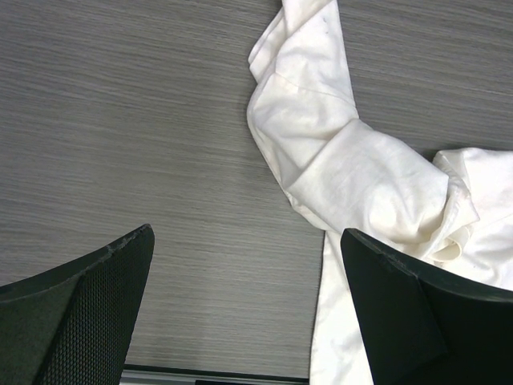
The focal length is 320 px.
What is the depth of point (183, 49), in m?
0.285
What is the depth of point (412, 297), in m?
0.085
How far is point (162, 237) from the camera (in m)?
0.305
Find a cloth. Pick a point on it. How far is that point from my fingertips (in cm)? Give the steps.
Where the fingertips would meet: at (250, 232), depth ≈ 14.9 cm
Cloth: at (345, 174), depth ≈ 25.5 cm
Ahead = object depth − fingertip depth = 25.5 − 14.9 = 10.6 cm
Right of the fingertips ≈ 7.5 cm
Down from the fingertips ≈ -3.4 cm
Total distance = √(ahead² + right² + down²) = √(10.6² + 7.5² + (-3.4)²) = 13.4 cm
